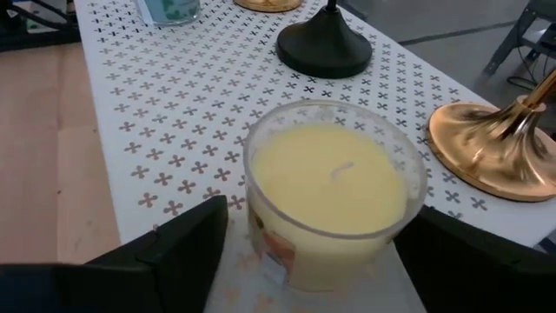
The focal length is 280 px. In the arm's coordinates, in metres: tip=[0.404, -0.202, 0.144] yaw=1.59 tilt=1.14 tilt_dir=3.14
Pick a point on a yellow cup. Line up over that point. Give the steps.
Yellow cup: pixel (328, 199)
Where the gripper would land: (305, 204)
Gap right in the picture ≈ 0.002 m
Gap up in the picture ≈ -0.019 m
Picture right, in the arm's axes = (cos(yaw), sin(yaw)) = (cos(1.59), sin(1.59)) = (-0.019, 1.000)
Picture up, in the arm's axes = (-sin(yaw), cos(yaw)) = (-1.000, -0.019)
Move = gap right × picture right + gap up × picture up = 0.002 × (-0.019, 1.000) + (-0.019) × (-1.000, -0.019) = (0.019, 0.002) m
Target = tip + move = (0.404, -0.202) + (0.019, 0.002) = (0.423, -0.200) m
Length of the move = √(0.019² + 0.002²) = 0.019 m
Already lined up (within 0.02 m)? 0.019 < 0.02, so yes
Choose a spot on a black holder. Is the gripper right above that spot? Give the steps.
Black holder: pixel (324, 50)
Where the gripper would land: (305, 204)
Gap right in the picture ≈ 0.018 m
Gap up in the picture ≈ 0.112 m
Picture right, in the arm's axes = (cos(yaw), sin(yaw)) = (cos(1.59), sin(1.59)) = (-0.019, 1.000)
Picture up, in the arm's axes = (-sin(yaw), cos(yaw)) = (-1.000, -0.019)
Move = gap right × picture right + gap up × picture up = 0.018 × (-0.019, 1.000) + 0.112 × (-1.000, -0.019) = (-0.112, 0.016) m
Target = tip + move = (0.404, -0.202) + (-0.112, 0.016) = (0.292, -0.186) m
Length of the move = √((-0.112)² + 0.016²) = 0.113 m
Lined up (within 0.02 m)? 0.113 ≥ 0.02, so no
